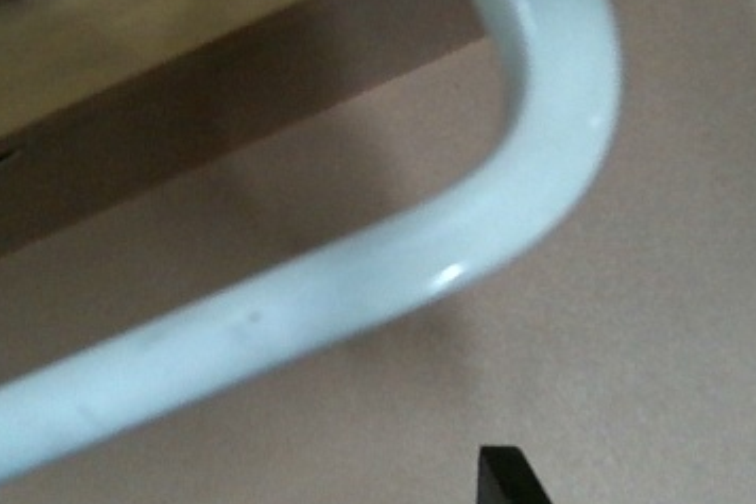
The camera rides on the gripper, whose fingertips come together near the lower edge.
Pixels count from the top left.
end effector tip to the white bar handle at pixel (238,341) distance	4.2 inches
